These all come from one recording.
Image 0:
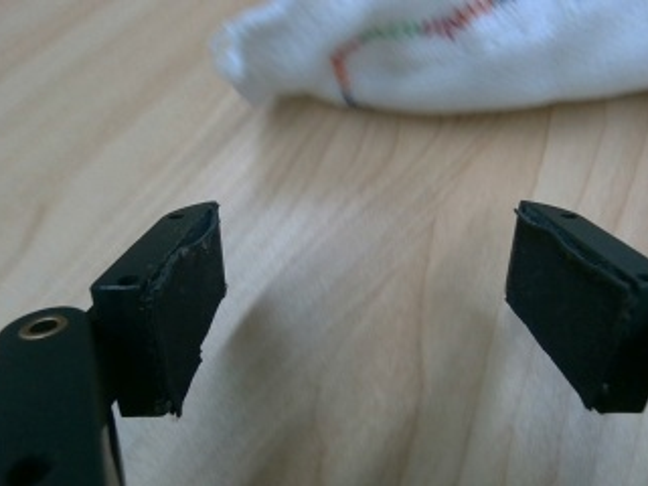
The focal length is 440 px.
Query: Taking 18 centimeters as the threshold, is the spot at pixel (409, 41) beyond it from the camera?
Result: No
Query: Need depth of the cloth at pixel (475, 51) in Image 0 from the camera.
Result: 11.9 centimeters
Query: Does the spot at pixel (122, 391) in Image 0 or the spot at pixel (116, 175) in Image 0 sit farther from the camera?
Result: The spot at pixel (116, 175) in Image 0
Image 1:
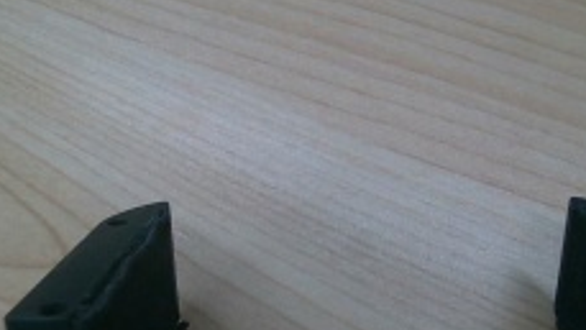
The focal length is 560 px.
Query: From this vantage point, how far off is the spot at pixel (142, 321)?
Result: 7.4 centimeters
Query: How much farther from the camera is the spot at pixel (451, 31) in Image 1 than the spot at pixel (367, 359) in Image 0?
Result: 3.4 centimeters
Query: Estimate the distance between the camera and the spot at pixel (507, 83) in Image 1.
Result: 13.0 centimeters
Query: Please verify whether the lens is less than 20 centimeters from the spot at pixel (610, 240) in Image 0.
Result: Yes
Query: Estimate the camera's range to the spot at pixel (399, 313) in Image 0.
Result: 11.1 centimeters
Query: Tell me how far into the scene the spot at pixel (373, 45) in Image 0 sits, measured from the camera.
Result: 12.1 centimeters
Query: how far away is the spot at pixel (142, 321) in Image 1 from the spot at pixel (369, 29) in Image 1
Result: 9.6 centimeters
